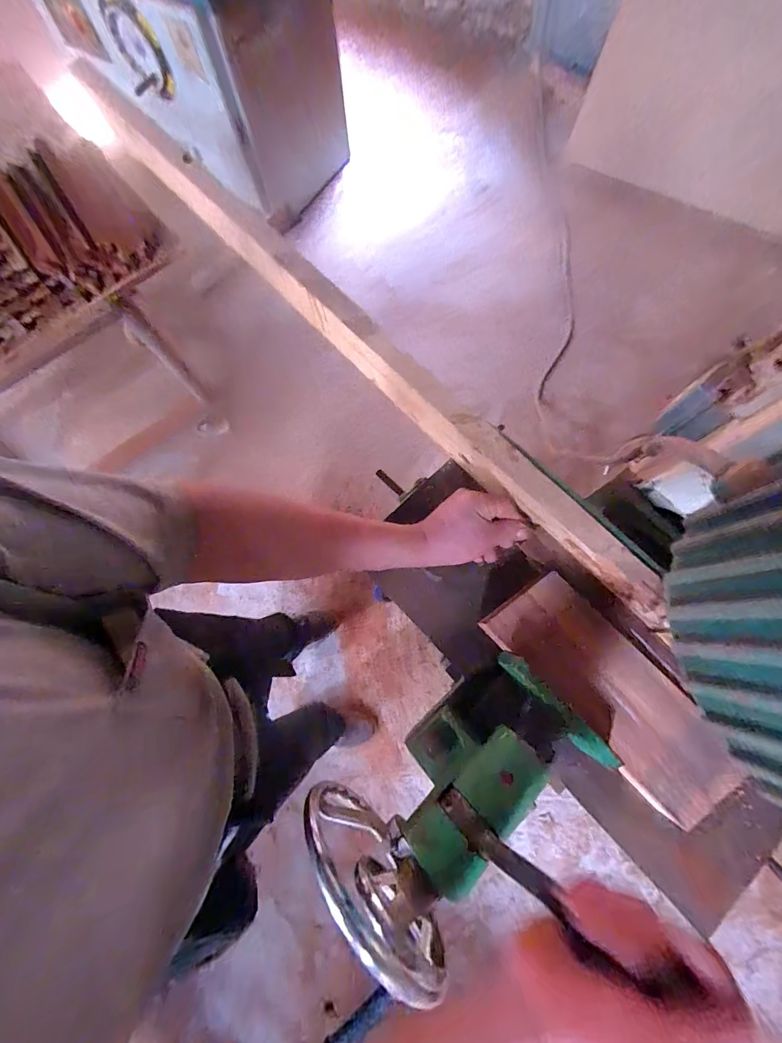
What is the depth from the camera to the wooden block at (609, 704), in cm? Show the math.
Opposite edges: (519, 593), (719, 804)
Actual span parallel to the image plane ≈ 29.9 cm
Apparent span = sqrt((719 - 519)^2 + (804 - 593)^2) = 291 px
Focal length ≈ 390 px
Depth = focal length * actual span / apparent span = 390 * 29.9 / 291 = 40.1 cm
